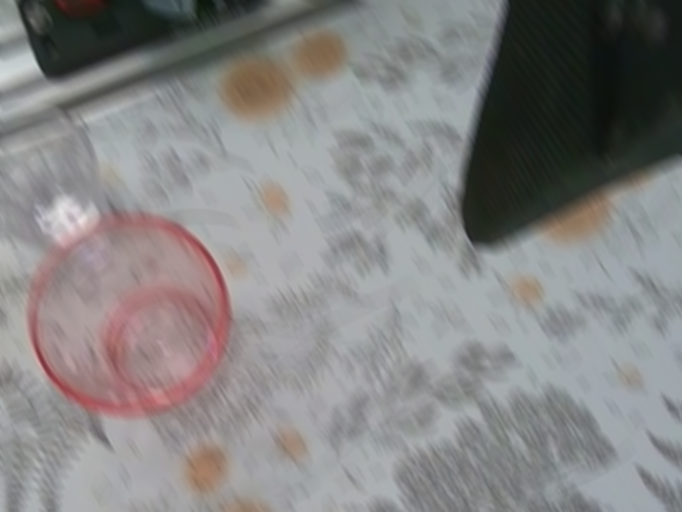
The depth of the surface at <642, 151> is 10.0 cm.
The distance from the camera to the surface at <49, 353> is 30.2 cm.
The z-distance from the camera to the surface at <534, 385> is 39.6 cm.
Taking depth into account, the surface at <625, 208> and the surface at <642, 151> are 34.3 cm apart.
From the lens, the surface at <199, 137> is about 42.3 cm away.
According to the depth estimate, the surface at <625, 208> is 42.4 cm from the camera.
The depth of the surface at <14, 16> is 43.7 cm.
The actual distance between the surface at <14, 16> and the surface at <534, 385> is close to 36.1 cm.
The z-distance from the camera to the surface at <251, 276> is 40.3 cm.
